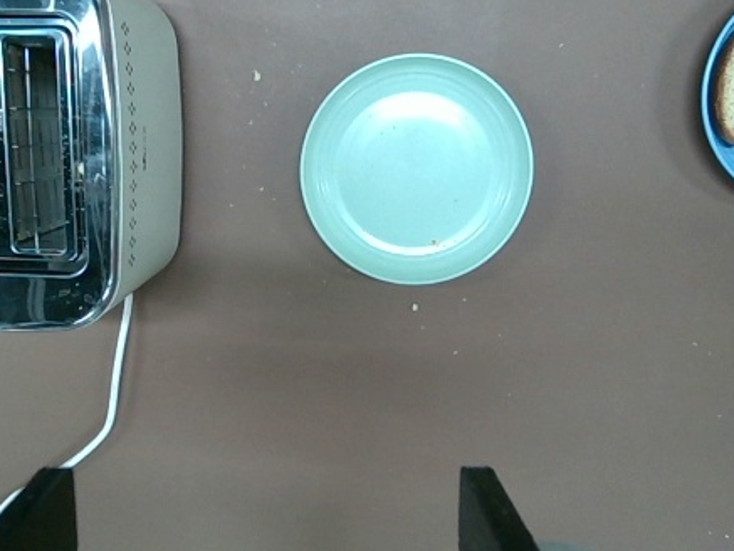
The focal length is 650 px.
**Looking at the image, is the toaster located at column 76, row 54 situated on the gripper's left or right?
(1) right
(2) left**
(2)

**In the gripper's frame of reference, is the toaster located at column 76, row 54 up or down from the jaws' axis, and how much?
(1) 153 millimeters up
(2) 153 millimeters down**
(1)

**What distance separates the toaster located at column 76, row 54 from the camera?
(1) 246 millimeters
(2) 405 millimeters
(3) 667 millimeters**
(2)

